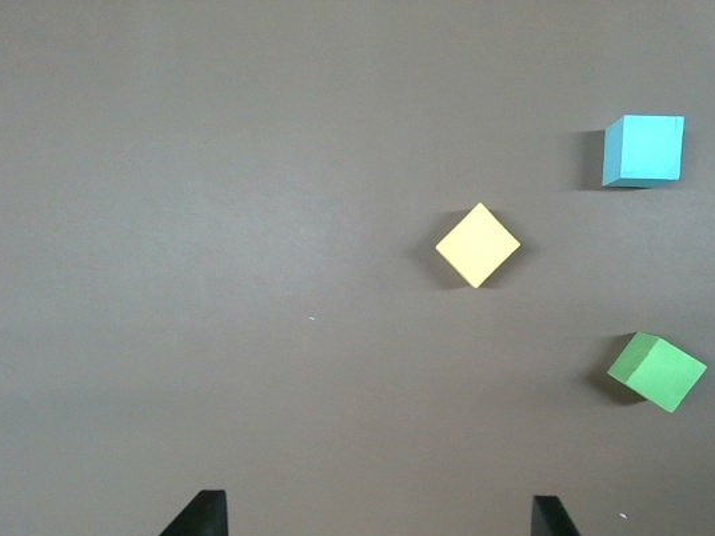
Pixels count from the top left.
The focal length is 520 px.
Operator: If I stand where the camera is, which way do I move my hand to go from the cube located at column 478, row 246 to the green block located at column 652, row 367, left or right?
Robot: right
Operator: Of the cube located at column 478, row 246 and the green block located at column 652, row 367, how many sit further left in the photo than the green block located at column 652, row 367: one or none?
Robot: one
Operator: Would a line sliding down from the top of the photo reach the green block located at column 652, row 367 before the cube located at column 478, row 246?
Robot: no
